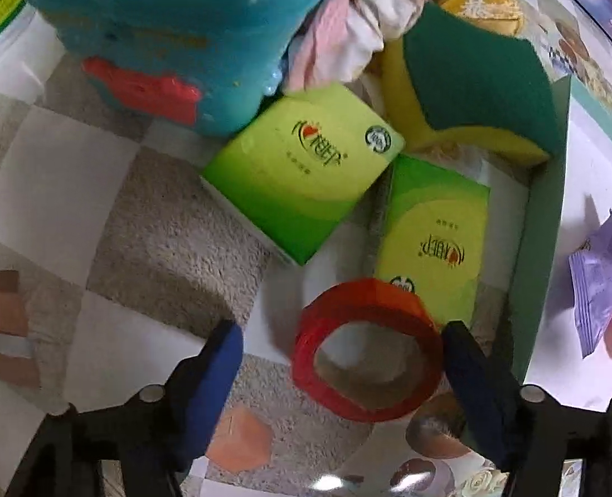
Estimate the camera's range to point <189, 227>. 12.7cm
the camera and point <547, 137> more than 10cm apart? Answer yes or no. Yes
am i right that point <214, 362> is further from camera than point <452, 138>
Answer yes or no. No
What's the depth of point <135, 97> in this frame? 9.5cm
Give the depth of point <574, 66> relative to the camera. 19.7cm
Say how far point <452, 138> is from point <547, 137>. 6.0cm
So how far away from us is point <467, 183> in this picture? 13.0cm
